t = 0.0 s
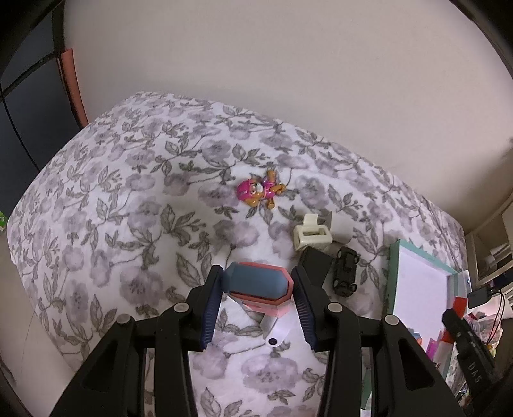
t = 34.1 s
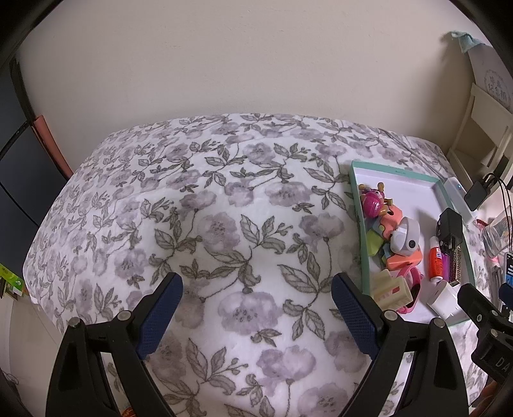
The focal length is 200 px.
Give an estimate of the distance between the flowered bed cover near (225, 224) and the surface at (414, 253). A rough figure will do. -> approx. 288 millimeters
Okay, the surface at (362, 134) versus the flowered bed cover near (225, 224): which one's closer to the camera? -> the flowered bed cover near (225, 224)
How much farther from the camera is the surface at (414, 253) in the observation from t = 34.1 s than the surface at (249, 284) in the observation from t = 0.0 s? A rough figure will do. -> 112 millimeters
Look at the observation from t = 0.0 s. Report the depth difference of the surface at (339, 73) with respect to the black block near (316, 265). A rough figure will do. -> approx. 72 millimeters
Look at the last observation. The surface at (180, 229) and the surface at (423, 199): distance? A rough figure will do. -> approx. 455 millimeters
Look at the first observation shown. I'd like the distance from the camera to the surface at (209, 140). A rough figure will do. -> approx. 395 millimeters
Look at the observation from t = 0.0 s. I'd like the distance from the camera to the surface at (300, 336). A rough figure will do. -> approx. 222 millimeters
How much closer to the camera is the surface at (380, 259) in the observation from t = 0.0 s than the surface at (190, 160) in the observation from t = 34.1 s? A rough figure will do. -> 113 millimeters
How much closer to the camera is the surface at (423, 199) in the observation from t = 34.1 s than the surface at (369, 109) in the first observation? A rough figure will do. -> 68 millimeters
